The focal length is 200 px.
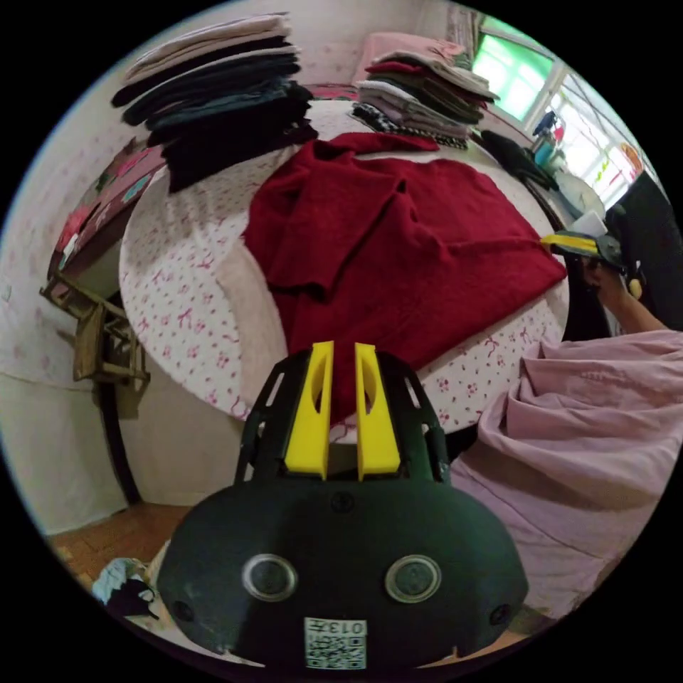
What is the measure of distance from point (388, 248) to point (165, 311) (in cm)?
30.1

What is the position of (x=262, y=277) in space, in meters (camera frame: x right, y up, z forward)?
(-0.091, 0.077, 0.208)

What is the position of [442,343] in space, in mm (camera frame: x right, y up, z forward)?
(111, 4, 207)

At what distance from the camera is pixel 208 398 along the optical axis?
0.183 metres

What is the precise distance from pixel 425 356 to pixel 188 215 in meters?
0.430

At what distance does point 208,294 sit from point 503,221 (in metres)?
0.526

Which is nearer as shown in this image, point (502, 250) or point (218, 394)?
point (218, 394)

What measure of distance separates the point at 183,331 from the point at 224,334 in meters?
0.061

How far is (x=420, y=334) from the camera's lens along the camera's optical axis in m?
0.204

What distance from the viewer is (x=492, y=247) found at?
24.9 cm

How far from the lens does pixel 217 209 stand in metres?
0.242

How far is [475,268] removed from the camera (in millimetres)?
234

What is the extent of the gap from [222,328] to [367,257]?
0.612ft

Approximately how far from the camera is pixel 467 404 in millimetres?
202

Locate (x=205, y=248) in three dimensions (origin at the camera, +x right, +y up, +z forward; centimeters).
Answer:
(-19.6, 13.8, 22.3)

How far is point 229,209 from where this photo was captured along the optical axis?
24.3 centimetres

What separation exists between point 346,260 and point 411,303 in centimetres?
8.9

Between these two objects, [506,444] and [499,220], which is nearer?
[506,444]

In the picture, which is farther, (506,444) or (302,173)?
(302,173)

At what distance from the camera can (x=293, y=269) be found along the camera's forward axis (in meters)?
0.204

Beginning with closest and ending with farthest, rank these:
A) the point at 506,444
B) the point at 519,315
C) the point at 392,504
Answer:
the point at 392,504
the point at 506,444
the point at 519,315

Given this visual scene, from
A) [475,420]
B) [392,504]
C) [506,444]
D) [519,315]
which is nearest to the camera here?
[392,504]

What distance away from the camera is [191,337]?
19.6cm
